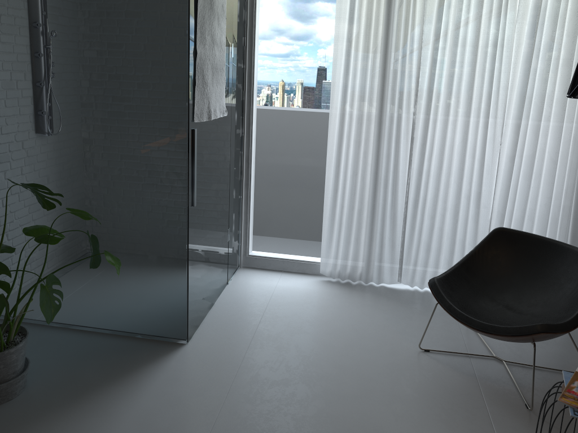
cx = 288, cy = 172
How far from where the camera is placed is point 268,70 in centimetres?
381

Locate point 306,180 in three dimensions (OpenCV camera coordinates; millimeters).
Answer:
(136, 68, 3935)

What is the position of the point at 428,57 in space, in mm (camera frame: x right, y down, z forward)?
(988, -809, 3526)

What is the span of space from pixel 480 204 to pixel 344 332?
1.38 meters

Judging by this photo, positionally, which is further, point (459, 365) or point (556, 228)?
point (556, 228)

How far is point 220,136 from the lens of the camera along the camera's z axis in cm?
330

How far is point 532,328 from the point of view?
2426mm

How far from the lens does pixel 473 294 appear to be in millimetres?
3014

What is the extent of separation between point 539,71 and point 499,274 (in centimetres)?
143

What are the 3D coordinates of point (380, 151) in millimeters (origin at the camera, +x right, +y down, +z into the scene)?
(667, -151, 3647)

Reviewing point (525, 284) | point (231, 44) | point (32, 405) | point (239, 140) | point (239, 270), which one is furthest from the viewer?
point (239, 270)

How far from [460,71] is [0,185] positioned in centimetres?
304

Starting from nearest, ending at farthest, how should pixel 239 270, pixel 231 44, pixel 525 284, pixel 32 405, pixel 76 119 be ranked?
pixel 32 405 → pixel 76 119 → pixel 525 284 → pixel 231 44 → pixel 239 270

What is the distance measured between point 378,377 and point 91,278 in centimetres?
175

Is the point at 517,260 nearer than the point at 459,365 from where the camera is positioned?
No

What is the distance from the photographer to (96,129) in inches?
109

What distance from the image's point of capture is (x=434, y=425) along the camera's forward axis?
236 centimetres

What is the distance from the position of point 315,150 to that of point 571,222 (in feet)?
6.28

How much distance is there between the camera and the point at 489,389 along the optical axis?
2.65m

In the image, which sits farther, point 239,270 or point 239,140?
point 239,270

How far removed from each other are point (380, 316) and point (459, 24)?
205cm

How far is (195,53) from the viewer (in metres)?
2.69

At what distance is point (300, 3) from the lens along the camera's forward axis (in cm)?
368
